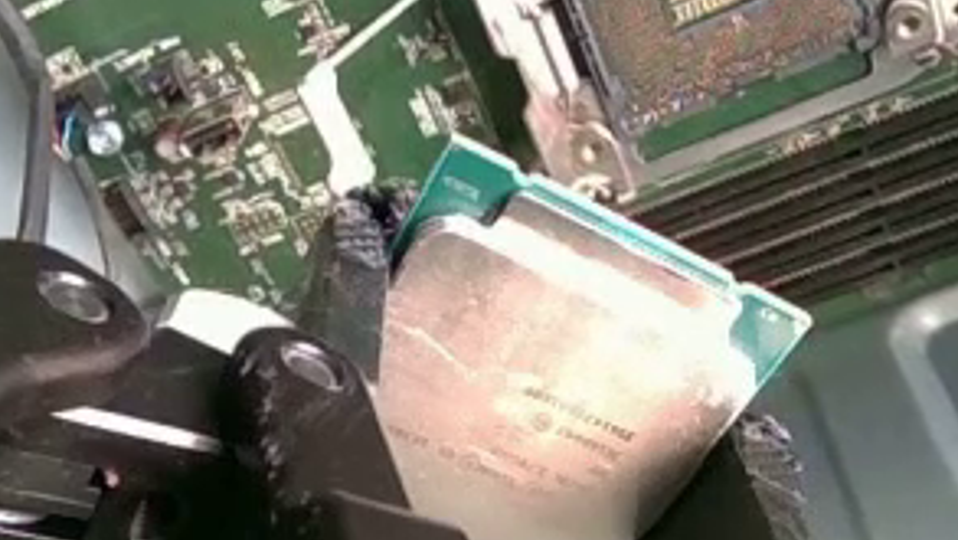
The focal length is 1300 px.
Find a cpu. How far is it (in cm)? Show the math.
Location: (560, 410)
Edge pixels: (383, 305), (689, 474)
Span in the image = √((689 − 383)² + (474 − 305)²) = 350 px
Real span ≈ 4.0 cm
Distance from the camera = focal length × real span ÷ span in the image = 1300 × 4.0 ÷ 350 = 14.9 cm
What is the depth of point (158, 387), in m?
0.116
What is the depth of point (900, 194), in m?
0.293
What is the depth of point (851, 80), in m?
0.279
